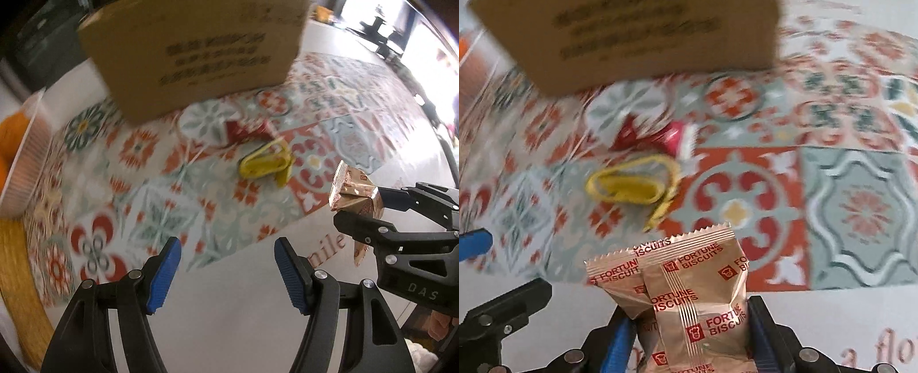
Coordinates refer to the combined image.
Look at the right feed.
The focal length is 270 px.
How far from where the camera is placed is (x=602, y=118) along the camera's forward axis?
0.763 feet

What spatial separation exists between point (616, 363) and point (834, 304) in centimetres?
13.4

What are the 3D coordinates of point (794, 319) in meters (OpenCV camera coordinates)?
(0.065, 0.078, 0.142)

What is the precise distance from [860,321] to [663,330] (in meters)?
0.132

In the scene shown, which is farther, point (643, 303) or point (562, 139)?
point (562, 139)

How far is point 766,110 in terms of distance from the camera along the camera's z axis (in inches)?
8.03

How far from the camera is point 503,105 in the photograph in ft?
0.958

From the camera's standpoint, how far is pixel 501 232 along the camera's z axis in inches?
8.25

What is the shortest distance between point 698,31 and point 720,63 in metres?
0.039

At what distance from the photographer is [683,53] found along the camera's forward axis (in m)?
0.209

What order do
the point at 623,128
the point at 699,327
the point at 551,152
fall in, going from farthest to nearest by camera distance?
1. the point at 551,152
2. the point at 623,128
3. the point at 699,327

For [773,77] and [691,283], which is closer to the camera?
[691,283]

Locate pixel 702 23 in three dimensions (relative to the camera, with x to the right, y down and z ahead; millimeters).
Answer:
(10, -123, 178)

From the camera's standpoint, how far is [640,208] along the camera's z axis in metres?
0.190

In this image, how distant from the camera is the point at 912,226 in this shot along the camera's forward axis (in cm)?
14.7

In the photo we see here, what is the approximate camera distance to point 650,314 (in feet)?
0.300

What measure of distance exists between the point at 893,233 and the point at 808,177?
0.246ft
